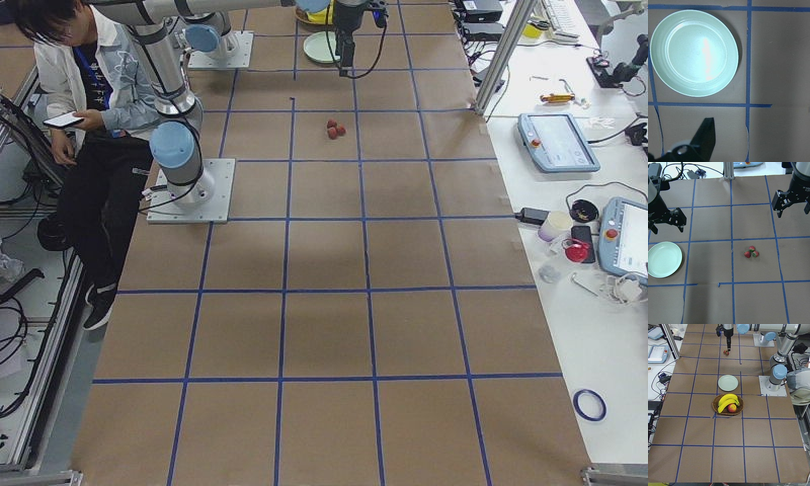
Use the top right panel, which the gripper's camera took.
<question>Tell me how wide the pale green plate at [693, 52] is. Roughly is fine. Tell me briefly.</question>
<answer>Best guess: 199 millimeters.</answer>
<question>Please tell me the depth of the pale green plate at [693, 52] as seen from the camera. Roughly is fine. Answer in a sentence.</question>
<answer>It's about 441 millimeters away.</answer>
